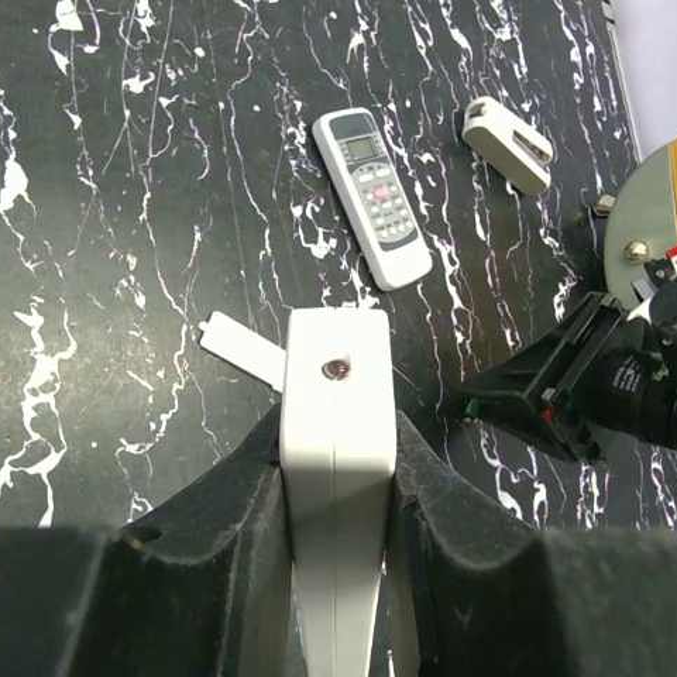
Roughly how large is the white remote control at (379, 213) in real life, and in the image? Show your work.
Physical size ≈ 13.3 cm
Endpoints: (337, 111), (408, 283)
Apparent size = √((408 − 337)² + (283 − 111)²) = 186 px
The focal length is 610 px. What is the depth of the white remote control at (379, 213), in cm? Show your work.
Distance from the camera = focal length × physical size / apparent size = 610 × 13.3 / 186 = 43.6 cm
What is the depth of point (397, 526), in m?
0.108
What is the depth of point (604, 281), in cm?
66.0
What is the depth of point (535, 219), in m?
0.597
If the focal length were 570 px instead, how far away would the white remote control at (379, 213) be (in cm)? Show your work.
Distance from the camera = focal length × physical size / apparent size = 570 × 13.3 / 186 = 40.8 cm
